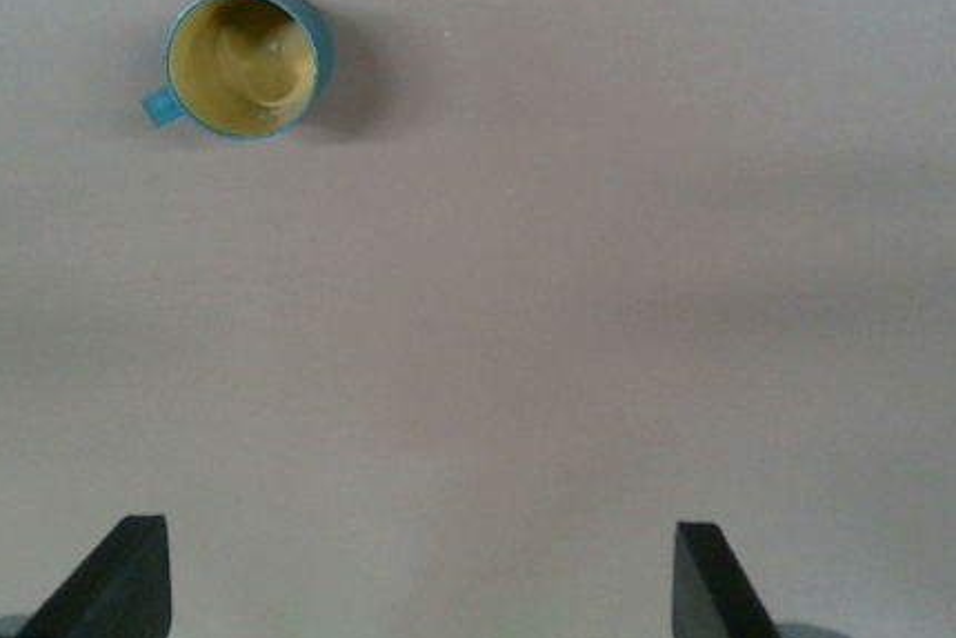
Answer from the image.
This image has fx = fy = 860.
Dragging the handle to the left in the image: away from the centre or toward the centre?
Away from the centre
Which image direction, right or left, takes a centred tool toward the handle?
Left
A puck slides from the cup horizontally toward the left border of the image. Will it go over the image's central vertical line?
No
